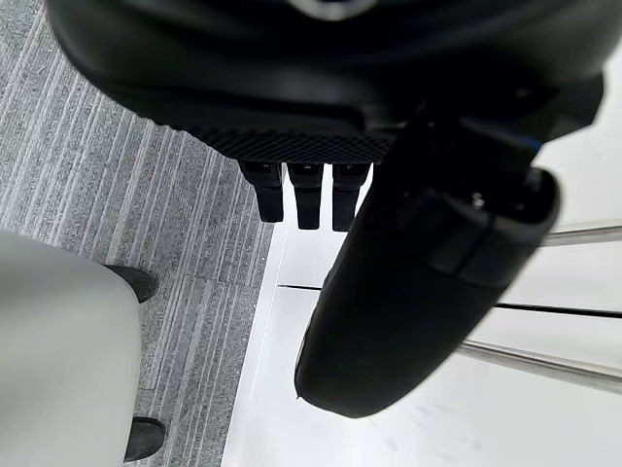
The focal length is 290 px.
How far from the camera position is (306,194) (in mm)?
153

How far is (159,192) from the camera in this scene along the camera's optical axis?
0.541 metres

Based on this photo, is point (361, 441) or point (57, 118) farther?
point (57, 118)

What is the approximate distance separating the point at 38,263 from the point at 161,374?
0.423 meters

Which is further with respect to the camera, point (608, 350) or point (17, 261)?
point (17, 261)

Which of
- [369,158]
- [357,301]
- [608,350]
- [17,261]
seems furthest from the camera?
[17,261]

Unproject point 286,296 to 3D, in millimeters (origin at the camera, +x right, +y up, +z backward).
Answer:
(-67, -84, -487)

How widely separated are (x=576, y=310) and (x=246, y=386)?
1.780 ft

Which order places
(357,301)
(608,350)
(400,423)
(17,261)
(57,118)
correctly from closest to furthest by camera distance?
(357,301), (608,350), (17,261), (400,423), (57,118)

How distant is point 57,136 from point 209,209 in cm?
26.5

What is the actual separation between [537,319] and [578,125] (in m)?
0.139

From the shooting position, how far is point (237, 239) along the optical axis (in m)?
0.602

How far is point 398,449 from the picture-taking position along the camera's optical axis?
8.53 inches

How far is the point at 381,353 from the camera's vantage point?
61 mm

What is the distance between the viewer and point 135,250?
0.517 metres

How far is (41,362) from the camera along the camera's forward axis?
14.9cm

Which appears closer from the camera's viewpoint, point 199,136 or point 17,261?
point 199,136

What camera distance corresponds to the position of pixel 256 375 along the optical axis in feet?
1.692

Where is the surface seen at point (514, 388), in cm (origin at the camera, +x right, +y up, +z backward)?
(10.5, -7.9, -15.9)

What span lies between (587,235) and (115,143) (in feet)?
2.146

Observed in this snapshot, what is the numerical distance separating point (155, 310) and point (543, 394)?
56.9cm

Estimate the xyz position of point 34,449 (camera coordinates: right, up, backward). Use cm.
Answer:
(-13.8, -9.6, -12.9)

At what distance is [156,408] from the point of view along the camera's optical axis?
514 mm
